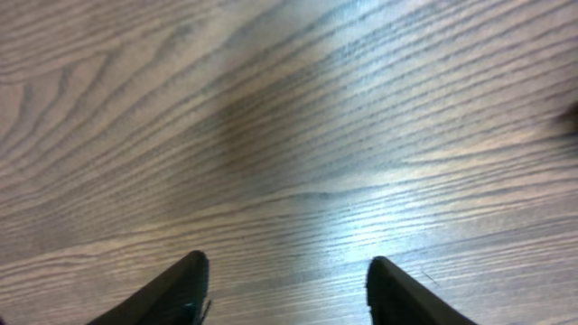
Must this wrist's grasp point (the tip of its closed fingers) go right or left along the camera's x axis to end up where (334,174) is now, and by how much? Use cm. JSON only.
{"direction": "right", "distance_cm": 3.1}

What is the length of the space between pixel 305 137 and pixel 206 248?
0.387 ft

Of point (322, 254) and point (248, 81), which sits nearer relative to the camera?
point (248, 81)

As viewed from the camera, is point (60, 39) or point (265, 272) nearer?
point (60, 39)

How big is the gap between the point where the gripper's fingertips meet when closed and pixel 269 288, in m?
0.159

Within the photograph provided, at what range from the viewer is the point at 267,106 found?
186mm

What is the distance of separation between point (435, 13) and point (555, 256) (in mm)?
196

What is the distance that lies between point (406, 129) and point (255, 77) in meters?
0.101

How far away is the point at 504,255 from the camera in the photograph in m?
0.214

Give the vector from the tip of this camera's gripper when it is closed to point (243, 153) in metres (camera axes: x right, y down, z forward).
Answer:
(-0.031, -0.040, 0.103)

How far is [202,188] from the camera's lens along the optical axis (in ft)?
0.686

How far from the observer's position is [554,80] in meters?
0.170

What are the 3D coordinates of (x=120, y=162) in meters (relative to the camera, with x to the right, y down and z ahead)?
(-0.120, -0.001, 0.206)

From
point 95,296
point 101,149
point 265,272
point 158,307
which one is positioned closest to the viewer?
point 158,307

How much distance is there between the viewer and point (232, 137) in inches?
7.66

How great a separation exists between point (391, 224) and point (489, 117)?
9.3 cm

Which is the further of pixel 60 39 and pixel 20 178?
pixel 20 178

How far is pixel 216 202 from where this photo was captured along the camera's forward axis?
21.3cm

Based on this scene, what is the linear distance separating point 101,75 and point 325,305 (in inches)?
9.28

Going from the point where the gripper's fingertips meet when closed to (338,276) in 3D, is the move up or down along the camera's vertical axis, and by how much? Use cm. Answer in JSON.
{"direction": "down", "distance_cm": 5.5}

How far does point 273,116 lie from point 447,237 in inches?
6.00

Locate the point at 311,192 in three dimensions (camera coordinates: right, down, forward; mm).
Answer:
(15, 21, 205)

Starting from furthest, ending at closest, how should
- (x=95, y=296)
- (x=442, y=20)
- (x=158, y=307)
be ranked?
(x=95, y=296), (x=442, y=20), (x=158, y=307)

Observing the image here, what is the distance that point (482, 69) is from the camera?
170 mm

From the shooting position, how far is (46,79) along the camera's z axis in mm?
188

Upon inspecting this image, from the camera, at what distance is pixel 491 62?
0.169m

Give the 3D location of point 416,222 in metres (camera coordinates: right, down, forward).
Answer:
(0.090, 0.042, 0.209)
